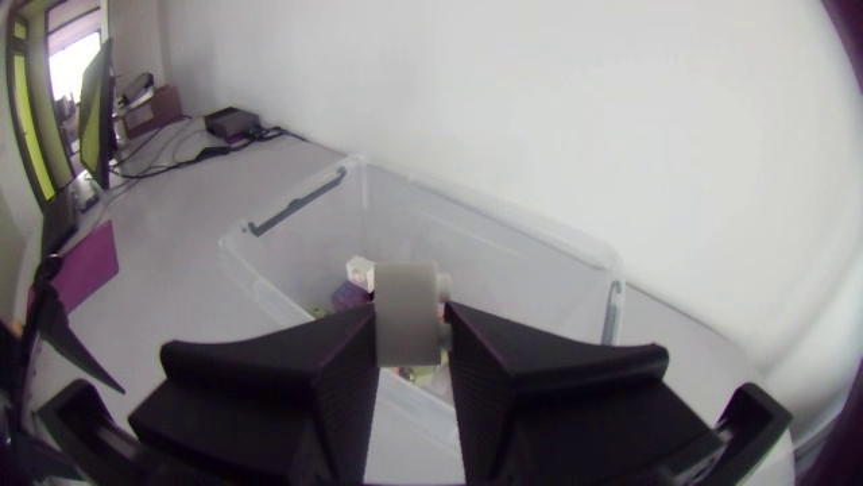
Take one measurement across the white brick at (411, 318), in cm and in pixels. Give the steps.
True size ~ 3.4 cm
Edges: (411, 262), (411, 365)
Size in pixels = 365 - 262 = 103 px
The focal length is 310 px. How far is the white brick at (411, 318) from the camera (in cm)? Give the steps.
Distance from the camera = focal length * true size / size in pixels = 310 * 3.4 / 103 = 10.2 cm
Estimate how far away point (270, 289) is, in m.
0.171
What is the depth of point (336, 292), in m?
0.342
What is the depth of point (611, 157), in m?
0.375
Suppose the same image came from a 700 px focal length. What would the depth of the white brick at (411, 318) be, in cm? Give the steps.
Distance from the camera = focal length * true size / size in pixels = 700 * 3.4 / 103 = 23.1 cm
